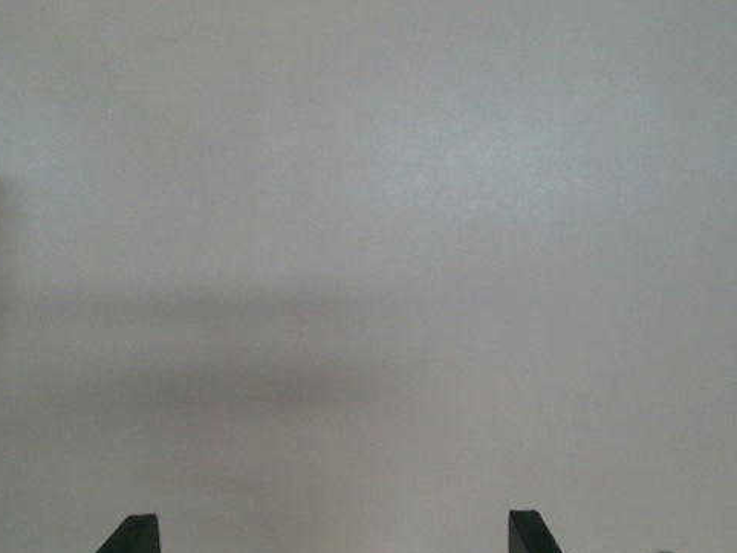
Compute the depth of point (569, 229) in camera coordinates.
Approximately 60.8 centimeters.
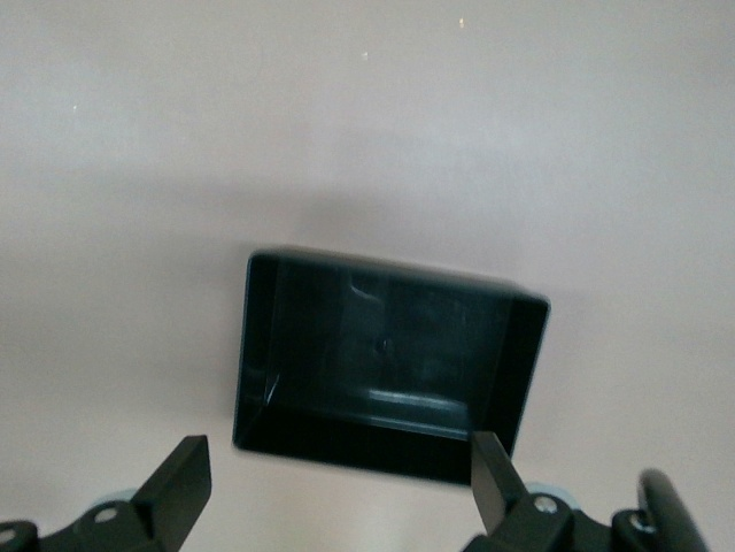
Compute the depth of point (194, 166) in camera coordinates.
Approximately 54.8 centimeters.
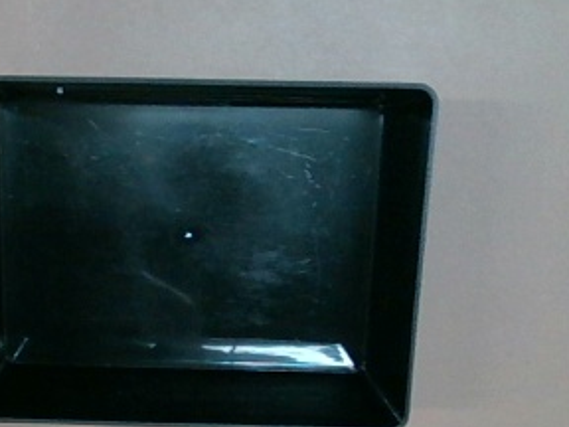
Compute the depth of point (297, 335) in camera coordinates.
Approximately 62.3 centimeters.
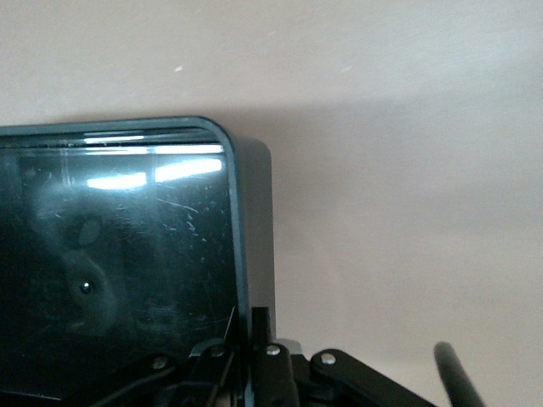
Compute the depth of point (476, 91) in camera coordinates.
Approximately 24.9 centimeters.
